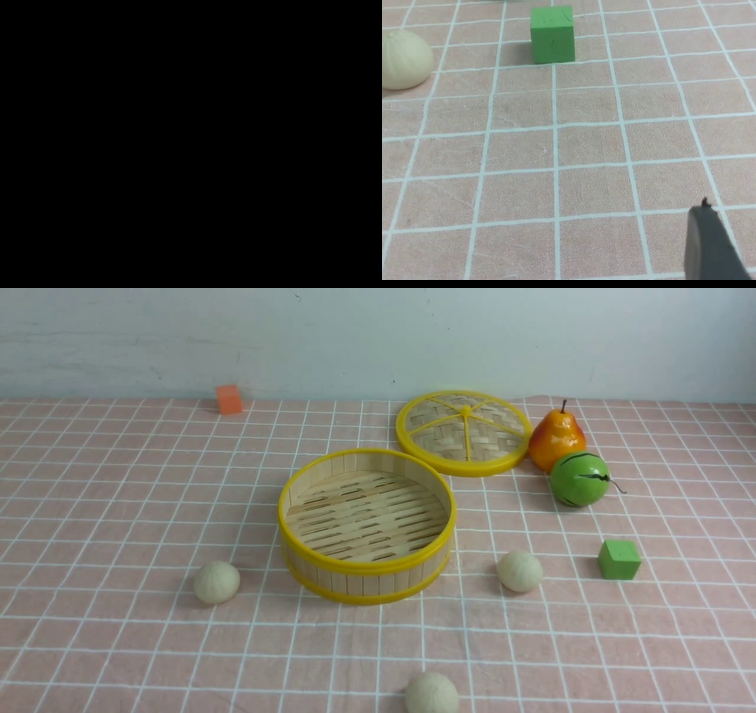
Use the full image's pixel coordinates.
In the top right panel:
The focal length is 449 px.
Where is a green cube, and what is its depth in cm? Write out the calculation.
Position in the image: (552, 34)
Edges: (550, 6), (554, 62)
Size in the image = √((554 - 550)² + (62 - 6)²) = 56 px
True size ≈ 4.7 cm
Distance = focal length × true size / size in the image = 449 × 4.7 / 56 = 37.7 cm
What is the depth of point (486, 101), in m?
0.35
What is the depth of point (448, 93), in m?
0.36
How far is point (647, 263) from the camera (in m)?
0.24
